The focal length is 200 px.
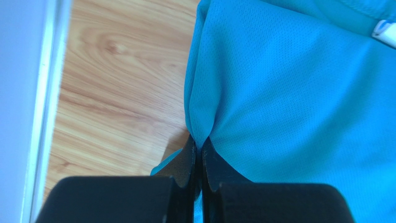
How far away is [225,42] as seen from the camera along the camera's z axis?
13.5cm

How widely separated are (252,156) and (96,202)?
0.139m

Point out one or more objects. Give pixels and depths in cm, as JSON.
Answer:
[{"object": "folded teal-blue t-shirt", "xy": [288, 93], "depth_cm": 14.4}]

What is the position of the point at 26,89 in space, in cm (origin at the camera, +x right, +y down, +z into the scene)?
(-15.3, -2.1, 17.4)

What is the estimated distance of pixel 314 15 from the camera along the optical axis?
138 mm

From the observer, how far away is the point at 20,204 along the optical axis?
21.4cm

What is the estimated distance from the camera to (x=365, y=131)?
0.498 ft

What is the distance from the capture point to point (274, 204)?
0.030 metres

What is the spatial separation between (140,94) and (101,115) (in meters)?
0.042

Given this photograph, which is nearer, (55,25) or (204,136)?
(204,136)

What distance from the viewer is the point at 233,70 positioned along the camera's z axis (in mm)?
138

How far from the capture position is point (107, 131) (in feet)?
0.588

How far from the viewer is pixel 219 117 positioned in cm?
14.6

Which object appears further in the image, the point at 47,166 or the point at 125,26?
the point at 47,166

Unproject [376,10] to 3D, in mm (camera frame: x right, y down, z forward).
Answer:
(118, -69, 134)

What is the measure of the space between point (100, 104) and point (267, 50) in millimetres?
141

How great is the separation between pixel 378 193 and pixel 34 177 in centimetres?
31.8

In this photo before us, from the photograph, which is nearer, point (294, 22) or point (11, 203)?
point (294, 22)
